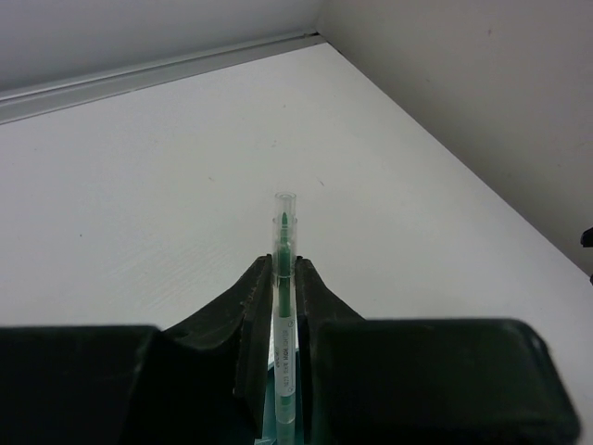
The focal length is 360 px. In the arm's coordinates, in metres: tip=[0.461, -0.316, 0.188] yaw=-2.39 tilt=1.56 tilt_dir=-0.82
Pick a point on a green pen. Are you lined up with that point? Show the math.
Green pen: at (281, 300)
Spot straight below the gripper: (283, 267)
Offset right in the picture ≈ 0.002 m
Offset up in the picture ≈ -0.009 m
Picture right, in the arm's axes = (cos(yaw), sin(yaw)) = (cos(-2.39), sin(-2.39)) = (-0.731, -0.683)
Picture up, in the arm's axes = (-sin(yaw), cos(yaw)) = (0.683, -0.731)
Move = offset right × picture right + offset up × picture up = 0.002 × (-0.731, -0.683) + (-0.009) × (0.683, -0.731) = (-0.008, 0.005) m
New position = tip + move = (0.461, -0.316) + (-0.008, 0.005) = (0.453, -0.311) m
Length of the move = √((-0.008)² + 0.005²) = 0.009 m
Lined up (within 0.02 m)? 0.009 < 0.02, so yes
